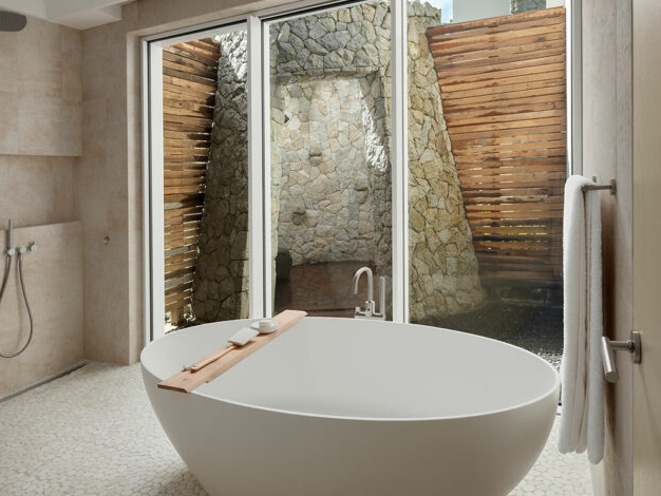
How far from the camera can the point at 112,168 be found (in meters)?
4.18

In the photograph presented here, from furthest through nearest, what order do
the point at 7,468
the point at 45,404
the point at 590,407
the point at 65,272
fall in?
the point at 65,272
the point at 45,404
the point at 7,468
the point at 590,407

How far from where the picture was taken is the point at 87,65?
4.25m

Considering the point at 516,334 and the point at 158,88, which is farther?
the point at 158,88

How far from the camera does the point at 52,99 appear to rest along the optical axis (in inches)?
159

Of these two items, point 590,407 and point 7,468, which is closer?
point 590,407

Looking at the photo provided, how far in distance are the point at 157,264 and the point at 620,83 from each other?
3591 mm

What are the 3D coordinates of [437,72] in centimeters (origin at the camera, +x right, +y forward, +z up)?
(62, 315, 101)

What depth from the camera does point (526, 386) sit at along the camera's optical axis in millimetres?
2366

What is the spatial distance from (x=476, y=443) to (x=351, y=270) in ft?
5.75

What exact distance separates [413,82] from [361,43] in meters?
0.43

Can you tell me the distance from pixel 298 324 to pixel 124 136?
6.97ft

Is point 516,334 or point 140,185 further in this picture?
point 140,185

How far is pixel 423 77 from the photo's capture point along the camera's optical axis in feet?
10.4

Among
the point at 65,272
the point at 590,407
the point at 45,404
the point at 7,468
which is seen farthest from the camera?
the point at 65,272

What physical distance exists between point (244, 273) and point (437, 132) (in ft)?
5.40

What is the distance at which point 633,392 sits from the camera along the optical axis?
3.82 feet

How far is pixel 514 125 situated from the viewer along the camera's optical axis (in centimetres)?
298

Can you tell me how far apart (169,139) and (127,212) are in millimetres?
633

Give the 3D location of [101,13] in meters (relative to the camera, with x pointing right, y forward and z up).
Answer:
(-1.63, 3.88, 1.67)

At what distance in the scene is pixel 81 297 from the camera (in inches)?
174

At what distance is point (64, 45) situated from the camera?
4.13 meters

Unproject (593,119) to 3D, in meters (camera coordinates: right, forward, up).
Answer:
(1.04, 2.18, 0.51)
